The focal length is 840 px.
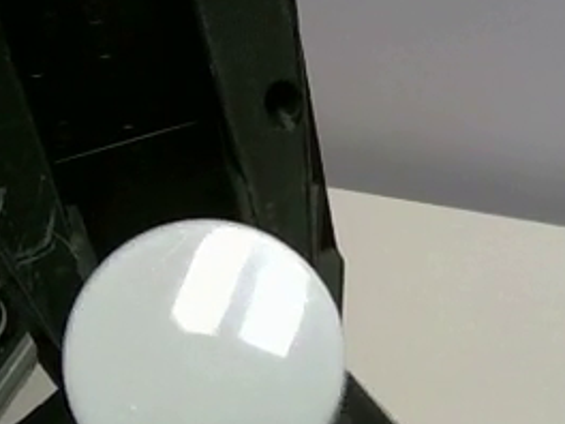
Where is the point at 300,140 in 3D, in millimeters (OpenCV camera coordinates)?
(4, -14, 172)

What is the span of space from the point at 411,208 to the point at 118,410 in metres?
0.668

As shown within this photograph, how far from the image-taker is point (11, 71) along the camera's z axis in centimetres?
16.2

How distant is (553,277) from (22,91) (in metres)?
0.575

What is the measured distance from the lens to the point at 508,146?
73.8 centimetres

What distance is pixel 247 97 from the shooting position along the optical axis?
0.169 metres

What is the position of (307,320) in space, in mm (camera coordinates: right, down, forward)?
(3, 12, 89)

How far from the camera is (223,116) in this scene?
170mm

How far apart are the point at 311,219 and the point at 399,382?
0.444 m

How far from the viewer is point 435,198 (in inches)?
31.41

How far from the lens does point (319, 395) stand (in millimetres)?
89

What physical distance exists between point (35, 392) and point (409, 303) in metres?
0.293

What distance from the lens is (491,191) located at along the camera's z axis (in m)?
0.773

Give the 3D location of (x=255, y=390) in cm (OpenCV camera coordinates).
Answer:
(-0.3, 1.9, 8.6)

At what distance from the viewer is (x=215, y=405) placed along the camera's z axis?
8.6cm

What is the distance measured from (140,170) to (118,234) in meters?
0.018

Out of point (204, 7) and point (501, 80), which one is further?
point (501, 80)

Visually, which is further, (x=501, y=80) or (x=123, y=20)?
(x=501, y=80)

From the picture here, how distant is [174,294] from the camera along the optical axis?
0.089 metres
